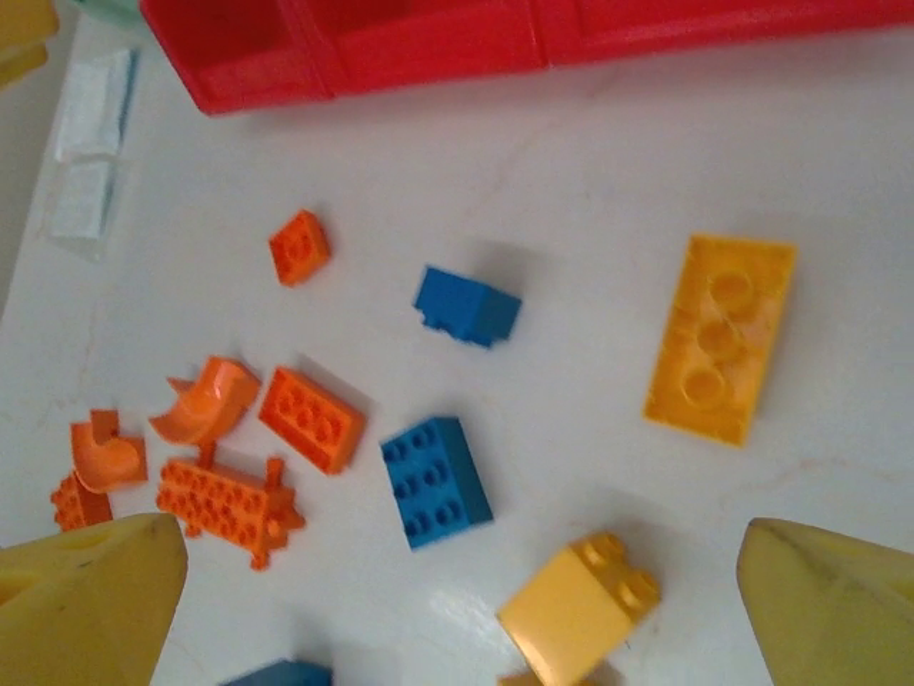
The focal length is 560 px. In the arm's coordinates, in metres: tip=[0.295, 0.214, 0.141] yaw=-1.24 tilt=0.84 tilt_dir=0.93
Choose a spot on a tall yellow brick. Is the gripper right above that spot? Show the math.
Tall yellow brick: at (579, 600)
Going straight down, the gripper lands at: (652, 496)
Error right in the image ≈ -0.017 m
Error up in the image ≈ -0.031 m
Image right, in the arm's axes = (cos(yaw), sin(yaw)) = (cos(-1.24), sin(-1.24)) = (0.325, -0.946)
Image up, in the arm's axes = (-sin(yaw), cos(yaw)) = (0.946, 0.325)
Move = error right × image right + error up × image up = -0.017 × (0.325, -0.946) + (-0.031) × (0.946, 0.325) = (-0.035, 0.006) m
Target = tip + move = (0.295, 0.214) + (-0.035, 0.006) = (0.260, 0.220) m
Distance to move = √((-0.035)² + 0.006²) = 0.036 m
Lined up (within 0.02 m)? 0.036 ≥ 0.02, so no
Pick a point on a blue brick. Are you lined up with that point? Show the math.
Blue brick: at (436, 479)
Going straight down, the gripper lands at: (652, 496)
Error right in the image ≈ -0.079 m
Error up in the image ≈ 0.005 m
Image right, in the arm's axes = (cos(yaw), sin(yaw)) = (cos(-1.24), sin(-1.24)) = (0.325, -0.946)
Image up, in the arm's axes = (-sin(yaw), cos(yaw)) = (0.946, 0.325)
Move = error right × image right + error up × image up = -0.079 × (0.325, -0.946) + 0.005 × (0.946, 0.325) = (-0.021, 0.076) m
Target = tip + move = (0.295, 0.214) + (-0.021, 0.076) = (0.274, 0.290) m
Distance to move = √((-0.021)² + 0.076²) = 0.079 m
Lined up (within 0.02 m)? 0.079 ≥ 0.02, so no
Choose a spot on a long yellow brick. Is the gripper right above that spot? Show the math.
Long yellow brick: at (719, 336)
Going straight down, the gripper lands at: (652, 496)
Error right in the image ≈ 0.028 m
Error up in the image ≈ 0.052 m
Image right, in the arm's axes = (cos(yaw), sin(yaw)) = (cos(-1.24), sin(-1.24)) = (0.325, -0.946)
Image up, in the arm's axes = (-sin(yaw), cos(yaw)) = (0.946, 0.325)
Move = error right × image right + error up × image up = 0.028 × (0.325, -0.946) + 0.052 × (0.946, 0.325) = (0.058, -0.010) m
Target = tip + move = (0.295, 0.214) + (0.058, -0.010) = (0.353, 0.204) m
Distance to move = √(0.058² + (-0.010)²) = 0.059 m
Lined up (within 0.02 m)? 0.059 ≥ 0.02, so no
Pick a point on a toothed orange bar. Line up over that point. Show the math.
Toothed orange bar: at (229, 500)
Going straight down, the gripper lands at: (652, 496)
Error right in the image ≈ -0.215 m
Error up in the image ≈ -0.011 m
Image right, in the arm's axes = (cos(yaw), sin(yaw)) = (cos(-1.24), sin(-1.24)) = (0.325, -0.946)
Image up, in the arm's axes = (-sin(yaw), cos(yaw)) = (0.946, 0.325)
Move = error right × image right + error up × image up = -0.215 × (0.325, -0.946) + (-0.011) × (0.946, 0.325) = (-0.080, 0.200) m
Target = tip + move = (0.295, 0.214) + (-0.080, 0.200) = (0.215, 0.414) m
Distance to move = √((-0.080)² + 0.200²) = 0.215 m
Lined up before the move (within 0.02 m)? 0.215 ≥ 0.02, so no
